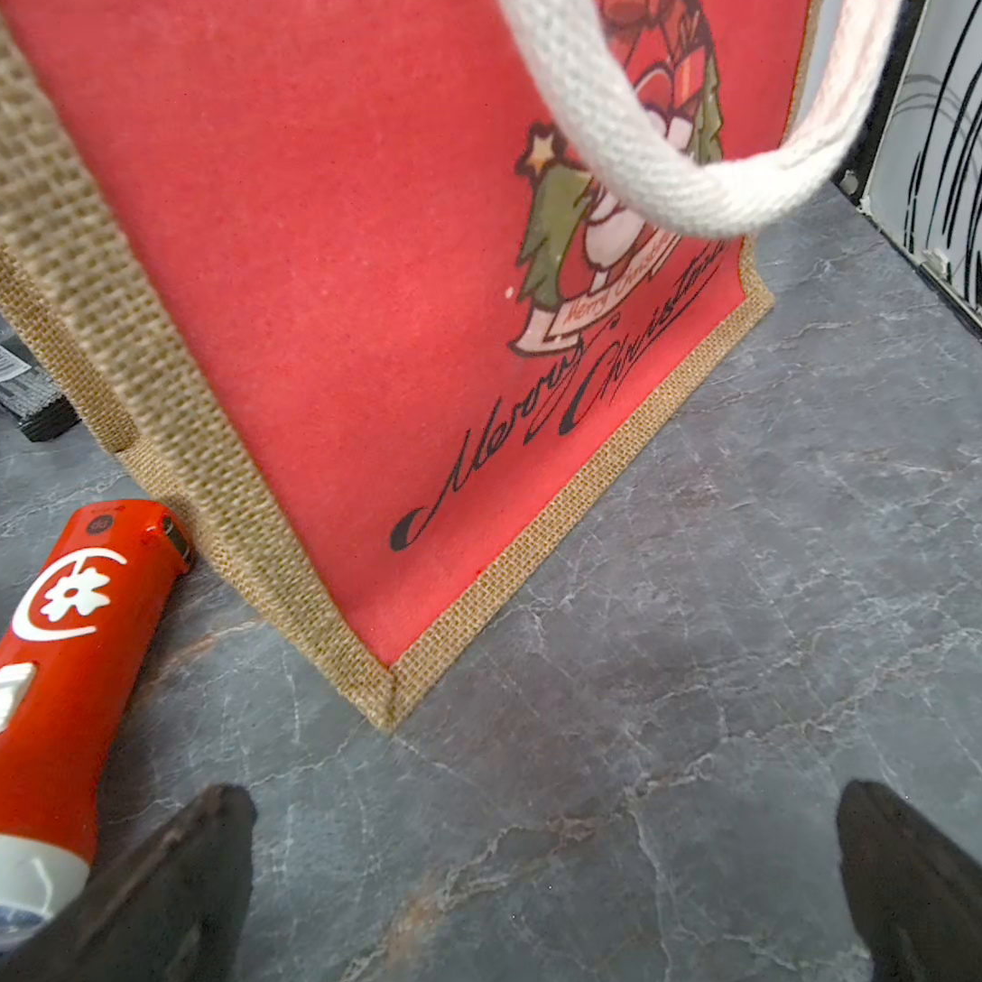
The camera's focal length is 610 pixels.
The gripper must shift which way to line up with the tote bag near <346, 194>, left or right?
Left

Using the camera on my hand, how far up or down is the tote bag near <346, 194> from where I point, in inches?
3.2 inches up

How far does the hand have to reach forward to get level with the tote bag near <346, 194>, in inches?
2.0 inches

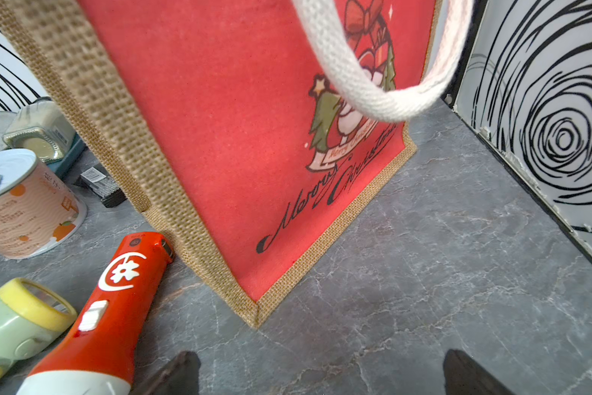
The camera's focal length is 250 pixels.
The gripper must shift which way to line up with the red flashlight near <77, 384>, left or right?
Left

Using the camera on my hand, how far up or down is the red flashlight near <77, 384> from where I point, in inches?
1.5 inches down

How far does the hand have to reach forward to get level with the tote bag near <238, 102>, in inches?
1.9 inches

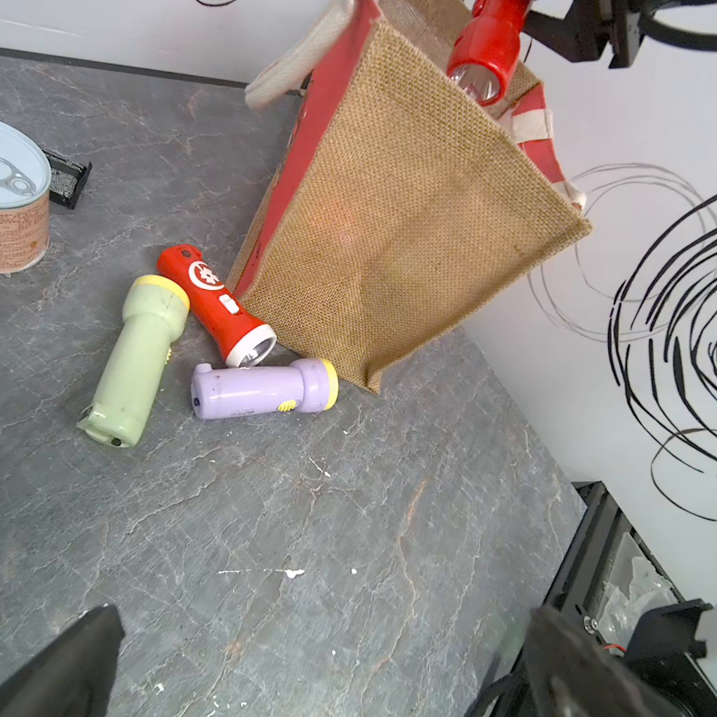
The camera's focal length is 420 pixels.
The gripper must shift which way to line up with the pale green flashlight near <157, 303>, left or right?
Left

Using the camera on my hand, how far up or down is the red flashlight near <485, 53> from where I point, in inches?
5.8 inches up

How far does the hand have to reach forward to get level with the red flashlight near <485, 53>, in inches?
11.7 inches

